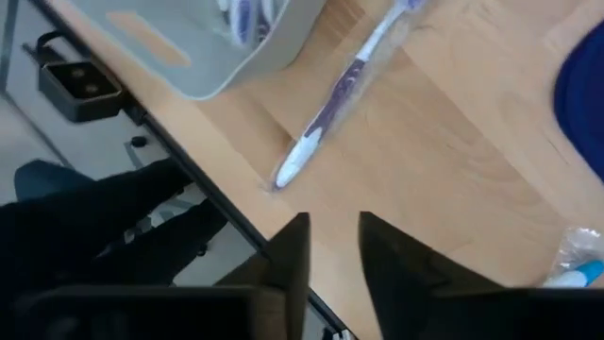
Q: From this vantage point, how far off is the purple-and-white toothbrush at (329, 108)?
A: About 0.213 meters
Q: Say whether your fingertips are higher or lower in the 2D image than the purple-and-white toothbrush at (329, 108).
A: Lower
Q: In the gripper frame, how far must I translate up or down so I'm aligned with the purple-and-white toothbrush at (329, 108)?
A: Up by 0.023 meters
